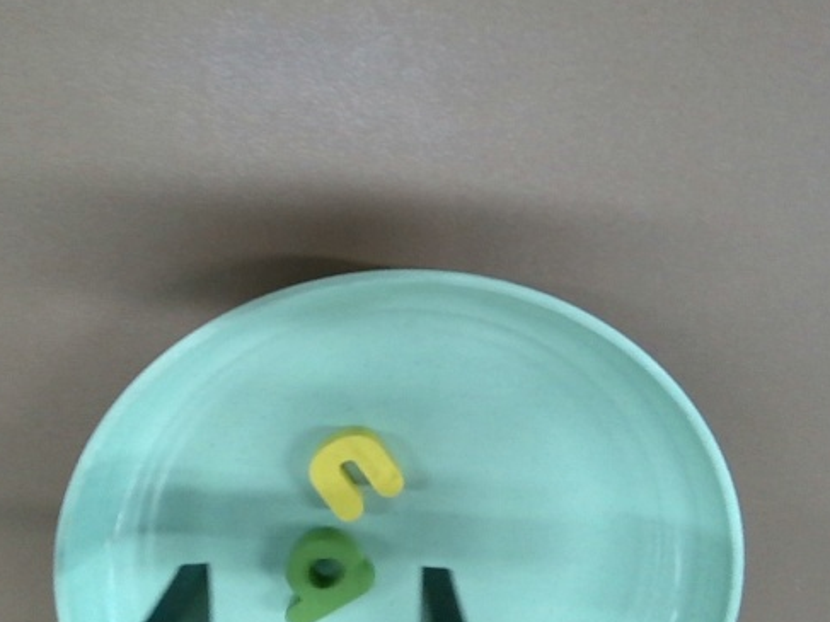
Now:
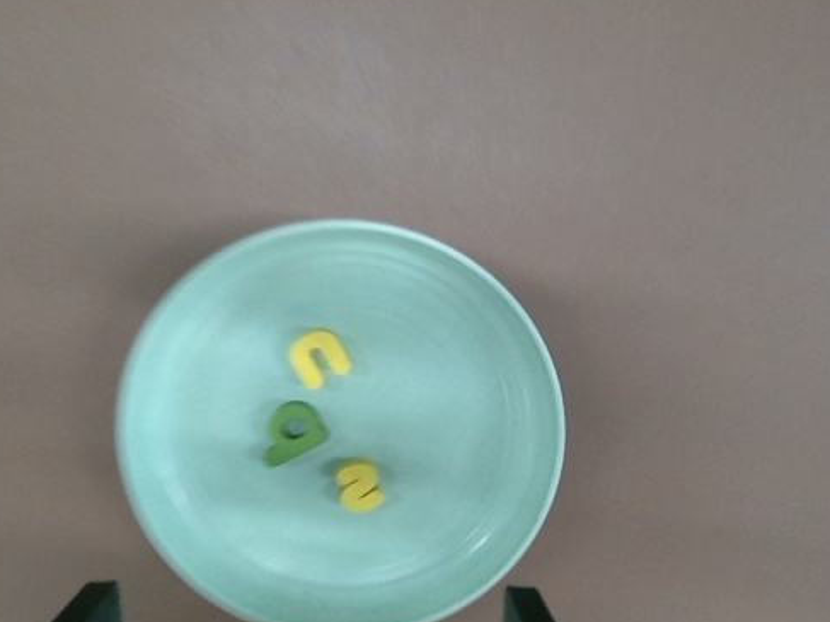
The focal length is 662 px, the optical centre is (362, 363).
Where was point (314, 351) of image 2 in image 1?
[346, 465]
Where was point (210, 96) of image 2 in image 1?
[150, 82]
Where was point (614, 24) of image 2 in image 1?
out of view
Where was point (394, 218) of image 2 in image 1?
[456, 251]
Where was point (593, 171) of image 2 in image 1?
[767, 152]
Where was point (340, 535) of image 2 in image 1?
out of view
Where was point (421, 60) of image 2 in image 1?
out of view
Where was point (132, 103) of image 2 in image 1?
[28, 103]
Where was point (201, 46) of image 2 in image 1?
[128, 2]
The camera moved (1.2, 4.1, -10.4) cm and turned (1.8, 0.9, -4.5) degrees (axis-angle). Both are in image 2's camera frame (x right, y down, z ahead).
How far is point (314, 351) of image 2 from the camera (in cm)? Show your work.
Match in image 1: (346, 465)
Lens distortion: small
With the camera's turn undone = (346, 465) rotated by (-1.8, -0.9, 4.5) degrees = (327, 484)
Disparity in y = 484 − 351 = 133 px
Pixels from centre = 484 − 363 = 121 px
Depth = (focal length × move down − pixels from centre × move ahead) ÷ disparity = (662 × 4.1 − 121 × (-10.4)) ÷ 133 = (2714.2 − (-1258.4)) ÷ 133 = 3972.6 ÷ 133 = 29.9 cm
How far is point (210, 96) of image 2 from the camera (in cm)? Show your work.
Match in image 1: (150, 82)
Lens distortion: small
With the camera's turn undone = (150, 82) rotated by (-1.8, -0.9, 4.5) degrees = (163, 89)
Disparity in x = 163 − 210 = -47 px
Pixels from centre = 163 − 362 = -199 px
Depth = (focal length × move right − pixels from centre × move ahead) ÷ disparity = (662 × 1.2 − (-199) × (-10.4)) ÷ (-47) = (794.4 − 2069.6) ÷ (-47) = -1275.2 ÷ (-47) = 27.1 cm
